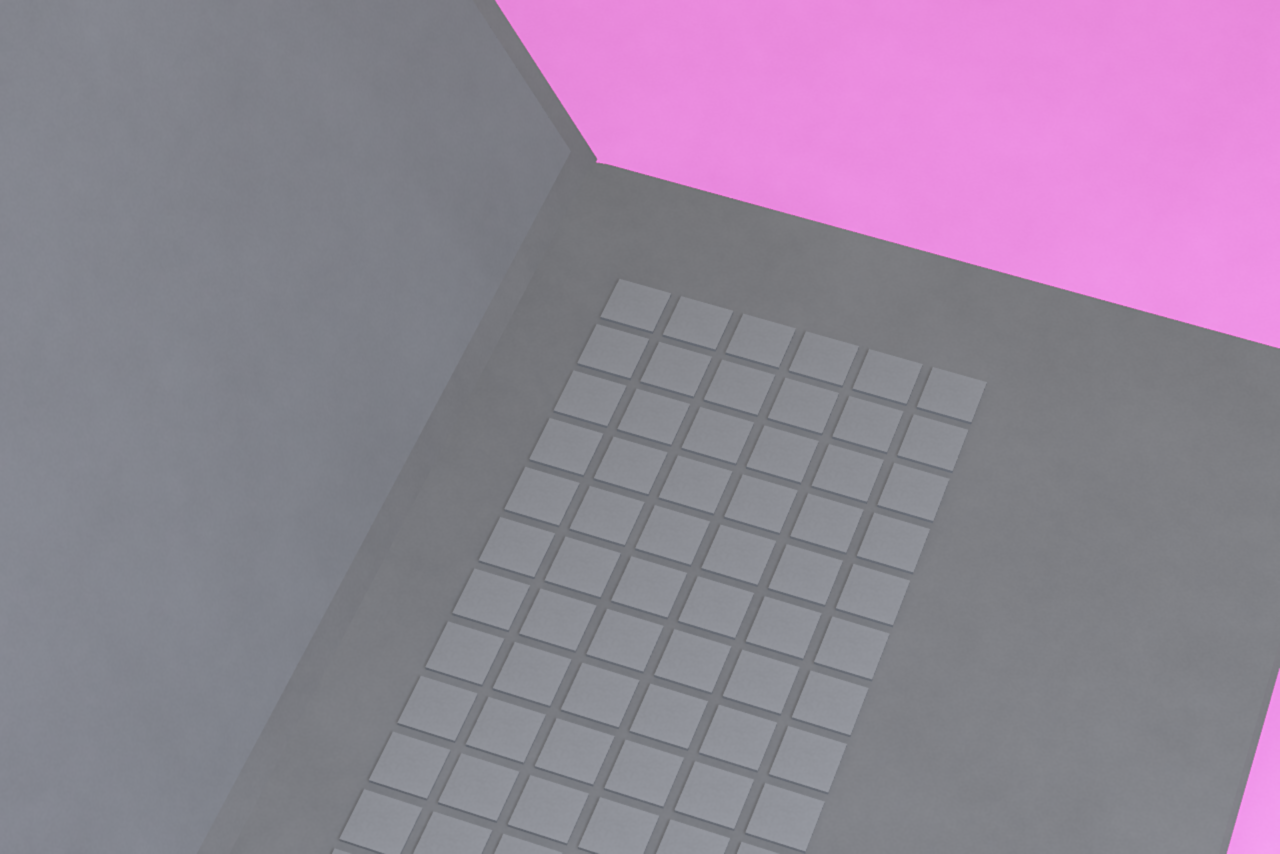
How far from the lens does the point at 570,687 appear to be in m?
0.845

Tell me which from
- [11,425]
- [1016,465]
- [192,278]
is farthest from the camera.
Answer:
[1016,465]

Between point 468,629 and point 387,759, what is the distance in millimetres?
46

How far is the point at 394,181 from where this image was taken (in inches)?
35.09

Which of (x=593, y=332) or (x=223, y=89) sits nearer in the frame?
(x=223, y=89)

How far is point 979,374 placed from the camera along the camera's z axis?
92.0 centimetres

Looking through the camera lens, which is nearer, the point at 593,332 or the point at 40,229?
the point at 40,229

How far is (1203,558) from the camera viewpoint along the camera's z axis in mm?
879

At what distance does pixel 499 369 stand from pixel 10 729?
21.4 centimetres

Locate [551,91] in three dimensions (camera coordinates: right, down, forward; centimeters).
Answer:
(-2.6, -9.9, 95.7)

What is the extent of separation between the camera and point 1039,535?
88.2cm

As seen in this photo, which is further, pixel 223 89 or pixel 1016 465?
pixel 1016 465

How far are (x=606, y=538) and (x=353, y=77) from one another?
143mm

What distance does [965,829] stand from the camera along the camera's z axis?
82.0 centimetres

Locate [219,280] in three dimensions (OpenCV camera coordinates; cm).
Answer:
(-10.8, -3.8, 82.8)

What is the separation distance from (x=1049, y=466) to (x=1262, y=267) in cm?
11.5

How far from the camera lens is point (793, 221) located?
3.140 ft

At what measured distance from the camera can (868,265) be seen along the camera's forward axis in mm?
946

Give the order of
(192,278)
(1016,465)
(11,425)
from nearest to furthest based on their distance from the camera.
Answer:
(11,425) → (192,278) → (1016,465)

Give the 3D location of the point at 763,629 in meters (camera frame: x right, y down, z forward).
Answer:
(0.033, 0.054, 0.858)

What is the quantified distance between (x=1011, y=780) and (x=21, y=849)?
0.252m

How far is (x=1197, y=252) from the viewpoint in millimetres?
970

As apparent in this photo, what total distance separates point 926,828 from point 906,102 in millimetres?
277
